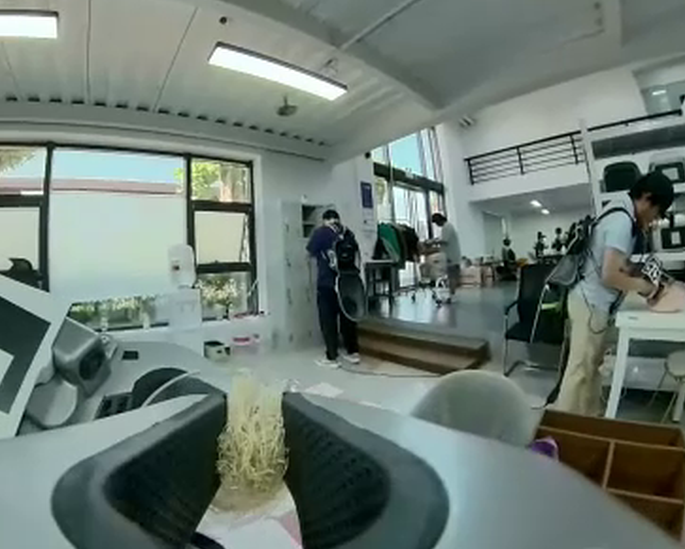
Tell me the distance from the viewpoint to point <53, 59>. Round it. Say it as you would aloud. one hundred fourteen centimetres
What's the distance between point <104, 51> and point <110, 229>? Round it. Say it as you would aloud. one hundred ninety-two centimetres
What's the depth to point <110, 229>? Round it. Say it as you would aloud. two hundred forty-eight centimetres
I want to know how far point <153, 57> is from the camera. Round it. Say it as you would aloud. one hundred sixty-one centimetres
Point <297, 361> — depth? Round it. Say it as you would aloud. three hundred eight centimetres
